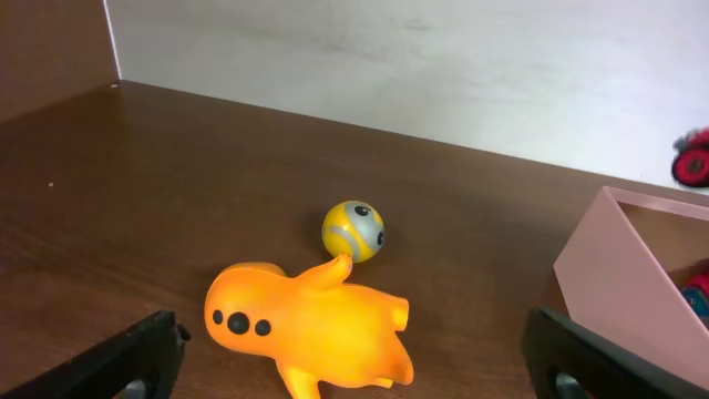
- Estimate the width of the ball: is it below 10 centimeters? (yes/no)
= yes
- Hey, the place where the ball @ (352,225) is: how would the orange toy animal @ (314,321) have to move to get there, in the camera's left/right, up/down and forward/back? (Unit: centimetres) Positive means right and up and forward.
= [2.2, 5.1, 9.2]
